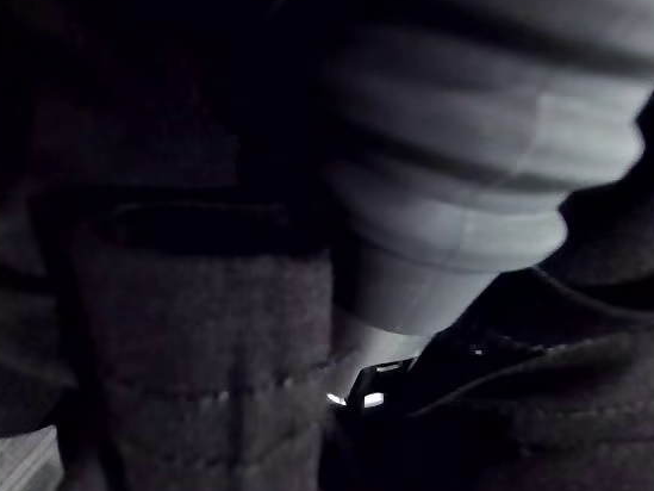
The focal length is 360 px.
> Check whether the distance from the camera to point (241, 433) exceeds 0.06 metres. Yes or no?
yes
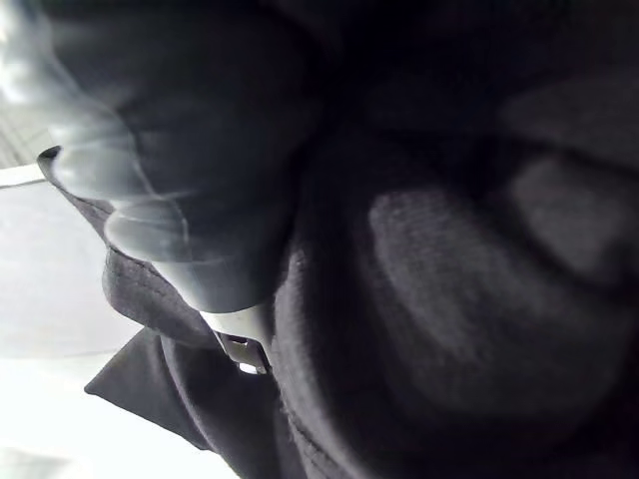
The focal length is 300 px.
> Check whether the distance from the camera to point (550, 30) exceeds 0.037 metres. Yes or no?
yes
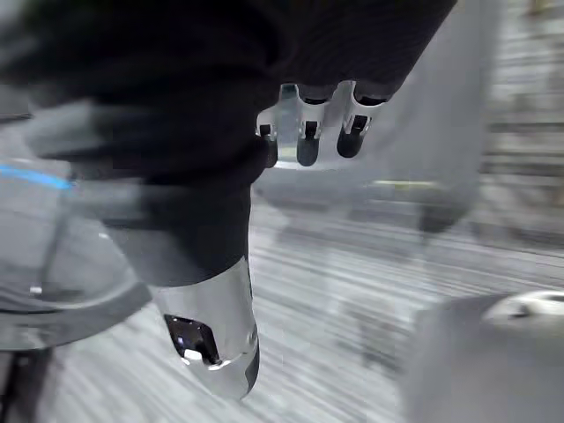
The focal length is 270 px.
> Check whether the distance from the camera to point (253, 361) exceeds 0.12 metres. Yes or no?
no
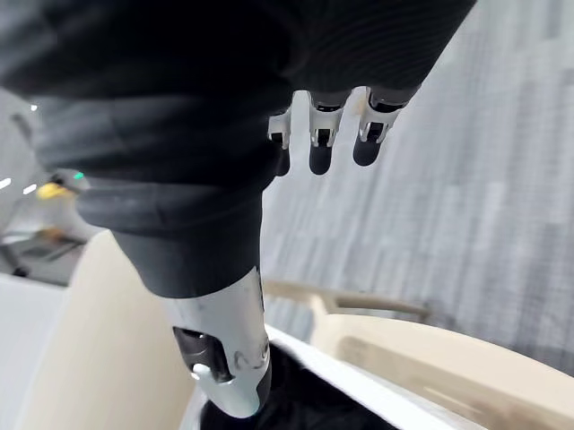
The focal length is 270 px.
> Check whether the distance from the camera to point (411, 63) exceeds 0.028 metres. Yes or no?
yes
